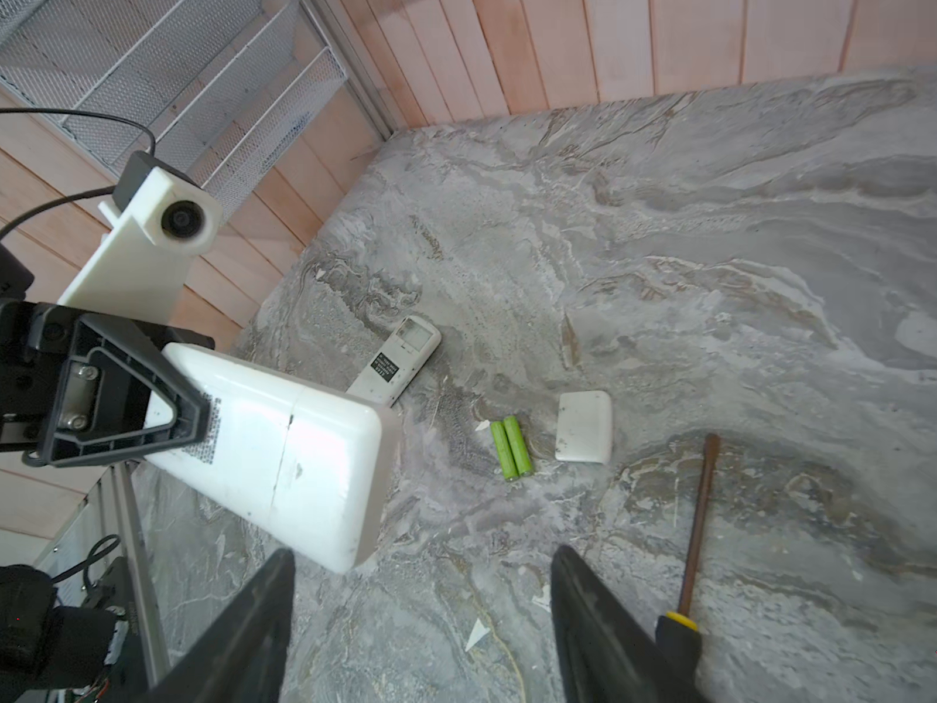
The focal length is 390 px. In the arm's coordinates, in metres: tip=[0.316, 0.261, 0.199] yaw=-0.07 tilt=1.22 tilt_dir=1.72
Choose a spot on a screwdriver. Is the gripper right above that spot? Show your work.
Screwdriver: pixel (676, 631)
Where the gripper would land: (592, 636)
Error right in the image ≈ 0.042 m
Error up in the image ≈ -0.001 m
Image right, in the arm's axes = (cos(yaw), sin(yaw)) = (cos(-0.07), sin(-0.07)) = (0.998, -0.070)
Image up, in the arm's axes = (-sin(yaw), cos(yaw)) = (0.070, 0.998)
Move = error right * image right + error up * image up = 0.042 * (0.998, -0.070) + (-0.001) * (0.070, 0.998) = (0.042, -0.004) m
Target = tip + move = (0.316, 0.261) + (0.042, -0.004) = (0.358, 0.257) m
Length of the move = sqrt(0.042^2 + (-0.004)^2) = 0.042 m
Lined up (within 0.02 m)? 0.042 >= 0.02, so no
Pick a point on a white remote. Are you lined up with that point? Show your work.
White remote: pixel (403, 355)
Where the gripper would land: (592, 636)
Error right in the image ≈ -0.116 m
Error up in the image ≈ 0.218 m
Image right, in the arm's axes = (cos(yaw), sin(yaw)) = (cos(-0.07), sin(-0.07)) = (0.998, -0.070)
Image up, in the arm's axes = (-sin(yaw), cos(yaw)) = (0.070, 0.998)
Move = error right * image right + error up * image up = -0.116 * (0.998, -0.070) + 0.218 * (0.070, 0.998) = (-0.101, 0.226) m
Target = tip + move = (0.316, 0.261) + (-0.101, 0.226) = (0.215, 0.487) m
Length of the move = sqrt((-0.101)^2 + 0.226^2) = 0.248 m
Lined up (within 0.02 m)? 0.248 >= 0.02, so no
